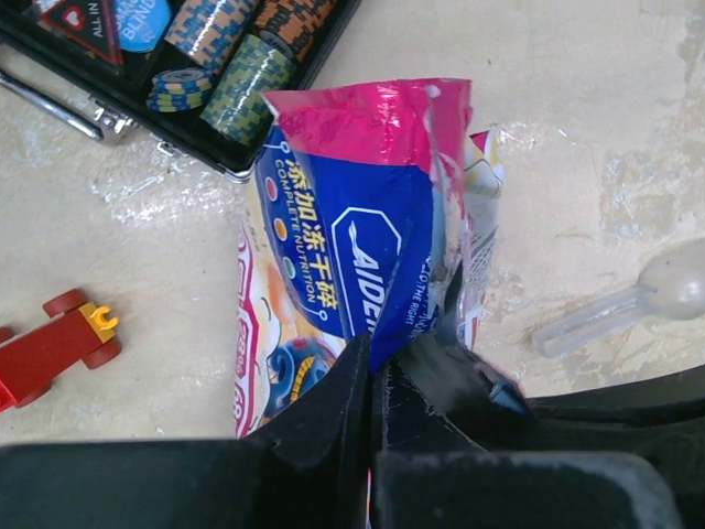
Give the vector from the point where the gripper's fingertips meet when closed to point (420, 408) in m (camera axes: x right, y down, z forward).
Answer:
(0.006, 0.002, -0.057)

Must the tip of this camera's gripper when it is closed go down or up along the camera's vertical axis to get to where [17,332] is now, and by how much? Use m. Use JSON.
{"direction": "down", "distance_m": 0.029}

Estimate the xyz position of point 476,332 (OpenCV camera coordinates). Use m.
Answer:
(0.112, 0.061, 0.418)

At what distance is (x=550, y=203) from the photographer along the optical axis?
399 millimetres

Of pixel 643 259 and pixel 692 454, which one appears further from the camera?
pixel 643 259

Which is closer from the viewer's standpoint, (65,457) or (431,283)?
(65,457)

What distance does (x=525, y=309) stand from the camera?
0.417 meters

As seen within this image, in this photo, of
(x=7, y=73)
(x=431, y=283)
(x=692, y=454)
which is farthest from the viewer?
(x=7, y=73)

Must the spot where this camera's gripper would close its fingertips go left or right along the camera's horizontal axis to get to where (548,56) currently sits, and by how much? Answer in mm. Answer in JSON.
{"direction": "right", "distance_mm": 154}

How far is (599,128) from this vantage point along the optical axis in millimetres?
387

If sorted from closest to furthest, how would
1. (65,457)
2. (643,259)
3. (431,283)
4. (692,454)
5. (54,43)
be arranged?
1. (65,457)
2. (692,454)
3. (431,283)
4. (54,43)
5. (643,259)

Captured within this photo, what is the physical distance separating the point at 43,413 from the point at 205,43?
1.084 feet

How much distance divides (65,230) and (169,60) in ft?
0.515

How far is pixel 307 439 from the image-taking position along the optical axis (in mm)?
76

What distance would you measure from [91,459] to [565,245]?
16.80 inches

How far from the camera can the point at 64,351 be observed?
0.341 metres

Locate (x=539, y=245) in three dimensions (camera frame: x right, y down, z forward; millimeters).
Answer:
(166, -17, 406)

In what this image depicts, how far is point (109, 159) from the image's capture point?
0.382 meters

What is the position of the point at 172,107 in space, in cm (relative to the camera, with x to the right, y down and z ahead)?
(-12.1, -10.7, 33.5)

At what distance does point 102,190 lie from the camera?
387mm

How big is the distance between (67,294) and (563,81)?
429mm

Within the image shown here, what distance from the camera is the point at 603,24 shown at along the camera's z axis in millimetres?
371

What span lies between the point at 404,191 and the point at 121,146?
1.066 ft

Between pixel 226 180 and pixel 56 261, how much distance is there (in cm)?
14.8

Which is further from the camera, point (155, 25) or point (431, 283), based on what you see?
point (155, 25)

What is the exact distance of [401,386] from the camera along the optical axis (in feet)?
0.340

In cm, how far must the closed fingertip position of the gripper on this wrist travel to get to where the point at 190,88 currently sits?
26.3
